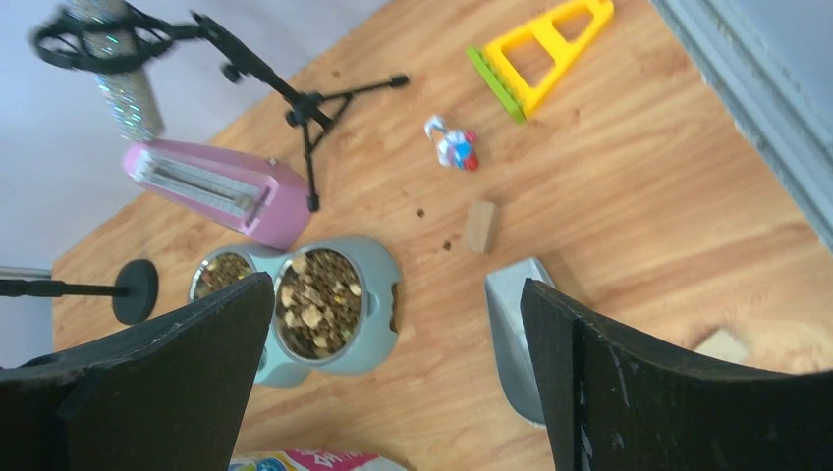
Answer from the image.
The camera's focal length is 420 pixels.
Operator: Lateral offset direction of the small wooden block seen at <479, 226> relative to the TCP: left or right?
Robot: right
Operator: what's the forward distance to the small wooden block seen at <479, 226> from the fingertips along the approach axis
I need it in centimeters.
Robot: 18.7
